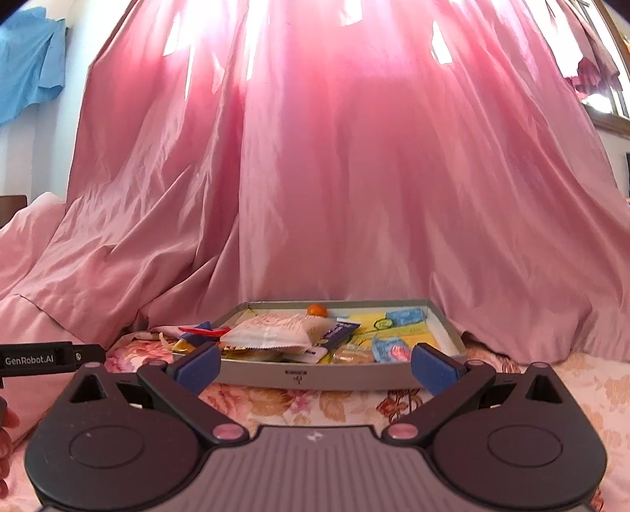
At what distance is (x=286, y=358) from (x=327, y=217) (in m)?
0.299

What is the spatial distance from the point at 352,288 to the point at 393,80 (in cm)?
46.4

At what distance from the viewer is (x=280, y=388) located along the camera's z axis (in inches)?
12.41

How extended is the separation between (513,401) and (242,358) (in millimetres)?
292

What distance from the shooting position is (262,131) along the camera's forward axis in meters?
0.513

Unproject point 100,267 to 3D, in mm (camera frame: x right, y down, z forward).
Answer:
(-402, 14, 452)

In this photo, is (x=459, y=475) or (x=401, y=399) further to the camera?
(x=401, y=399)

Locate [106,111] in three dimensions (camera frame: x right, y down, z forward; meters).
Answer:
(-0.588, -0.419, 0.613)

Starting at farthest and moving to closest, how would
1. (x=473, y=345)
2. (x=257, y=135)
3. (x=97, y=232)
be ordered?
1. (x=97, y=232)
2. (x=257, y=135)
3. (x=473, y=345)

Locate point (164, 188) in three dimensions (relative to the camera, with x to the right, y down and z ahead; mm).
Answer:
(-359, -165, 637)

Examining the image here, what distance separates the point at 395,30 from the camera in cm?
53.9

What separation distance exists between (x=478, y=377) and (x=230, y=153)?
0.610 m

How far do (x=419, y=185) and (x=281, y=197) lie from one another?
27.3cm

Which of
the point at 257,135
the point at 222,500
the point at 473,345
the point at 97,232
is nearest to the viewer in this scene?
the point at 222,500

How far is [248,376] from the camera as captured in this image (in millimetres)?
302

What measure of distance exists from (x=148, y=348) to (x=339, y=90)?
606 millimetres

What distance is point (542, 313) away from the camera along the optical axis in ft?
1.393

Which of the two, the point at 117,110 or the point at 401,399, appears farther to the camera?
the point at 117,110

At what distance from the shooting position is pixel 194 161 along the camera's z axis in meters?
0.651

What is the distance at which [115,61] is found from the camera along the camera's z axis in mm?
564

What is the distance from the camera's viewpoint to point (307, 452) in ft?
0.159

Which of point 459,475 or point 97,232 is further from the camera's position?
point 97,232

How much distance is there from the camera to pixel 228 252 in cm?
57.5
